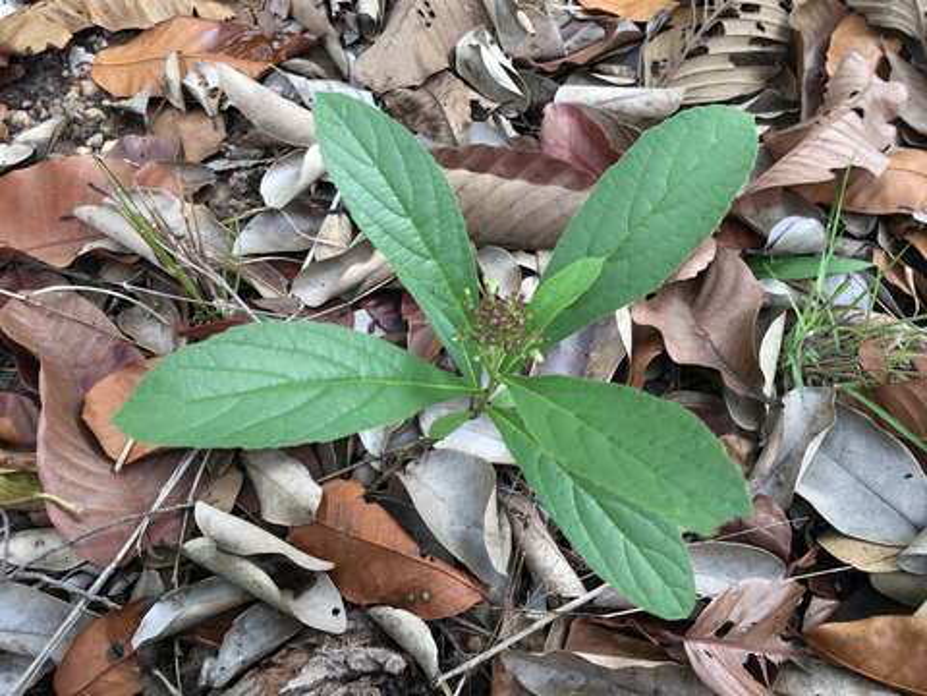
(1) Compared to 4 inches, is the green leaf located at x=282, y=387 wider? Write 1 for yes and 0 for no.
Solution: 0
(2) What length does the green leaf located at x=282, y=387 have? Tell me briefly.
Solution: 4.6 inches, roughly.
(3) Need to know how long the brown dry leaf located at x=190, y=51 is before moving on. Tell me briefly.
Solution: About 4.1 inches.
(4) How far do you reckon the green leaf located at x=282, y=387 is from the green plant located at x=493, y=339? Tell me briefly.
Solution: Close to 3.0 inches.
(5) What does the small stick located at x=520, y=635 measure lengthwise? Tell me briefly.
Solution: About 3.0 inches, I think.
